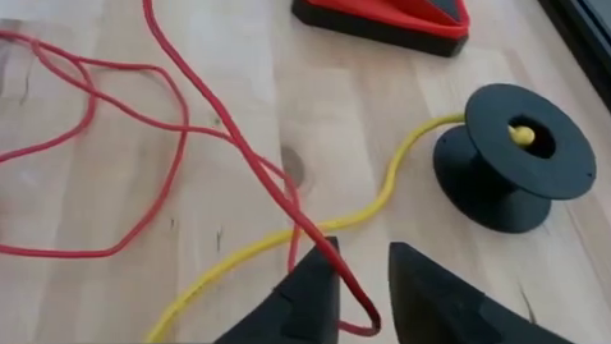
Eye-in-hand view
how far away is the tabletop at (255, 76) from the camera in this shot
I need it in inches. Estimated at 8.7 in.
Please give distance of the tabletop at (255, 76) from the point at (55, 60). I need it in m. They're about 0.094 m apart.
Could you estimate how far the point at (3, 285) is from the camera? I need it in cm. Depth: 14.3 cm.
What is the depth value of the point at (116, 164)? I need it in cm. Roughly 17.8 cm.
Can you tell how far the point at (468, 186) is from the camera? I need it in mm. It's 203 mm away.
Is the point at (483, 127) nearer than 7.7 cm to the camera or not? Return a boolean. false
